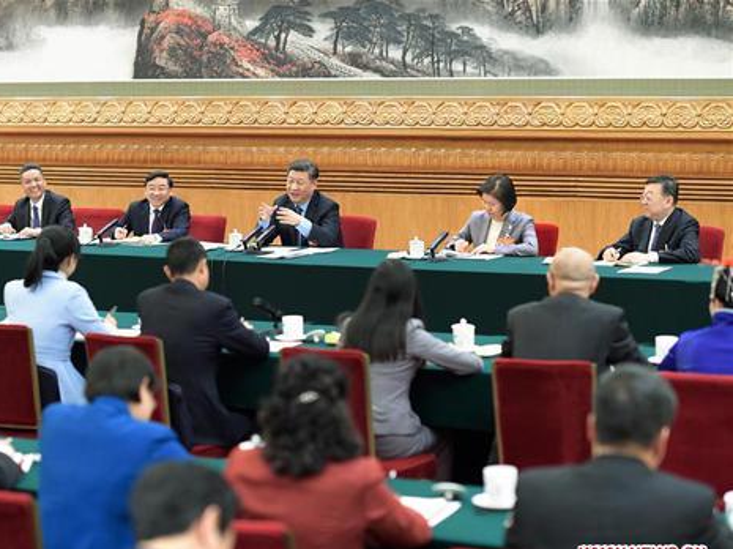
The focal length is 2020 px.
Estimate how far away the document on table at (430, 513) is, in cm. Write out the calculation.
Edge pixels: (400, 501), (461, 504)
Real span across the line of sight ≈ 17.3 cm
Span in pixels = √((461 - 400)² + (504 - 501)²) = 61 px
Distance from the camera = focal length · real span / span in pixels = 2020 · 17.3 / 61 = 572.9 cm
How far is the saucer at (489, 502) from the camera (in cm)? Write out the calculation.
Edge pixels: (471, 499), (514, 506)
Real span across the line of sight ≈ 12.2 cm
Span in pixels = √((514 - 471)² + (506 - 499)²) = 44 px
Distance from the camera = focal length · real span / span in pixels = 2020 · 12.2 / 44 = 560.1 cm
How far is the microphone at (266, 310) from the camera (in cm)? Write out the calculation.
Edge pixels: (253, 297), (281, 332)
Real span across the line of sight ≈ 20.7 cm
Span in pixels = √((281 - 253)² + (332 - 297)²) = 45 px
Distance from the camera = focal length · real span / span in pixels = 2020 · 20.7 / 45 = 929.2 cm
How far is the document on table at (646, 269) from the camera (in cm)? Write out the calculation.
Edge pixels: (619, 268), (669, 269)
Real span across the line of sight ≈ 27.9 cm
Span in pixels = √((669 - 619)² + (269 - 268)²) = 50 px
Distance from the camera = focal length · real span / span in pixels = 2020 · 27.9 / 50 = 1127.2 cm
